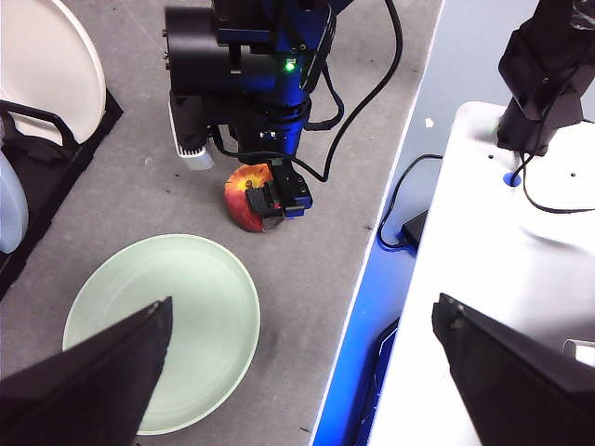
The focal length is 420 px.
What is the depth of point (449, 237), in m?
0.467
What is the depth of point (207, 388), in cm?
41.9
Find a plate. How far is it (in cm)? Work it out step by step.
Pixel: (189, 268)
Edges: (111, 258), (230, 393)
Size in pixels = sqrt((230 - 111)^2 + (393 - 258)^2) = 180 px
Physical size ≈ 19.8 cm
Distance = focal length * physical size / size in pixels = 420 * 19.8 / 180 = 46.2 cm
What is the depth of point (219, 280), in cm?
46.7
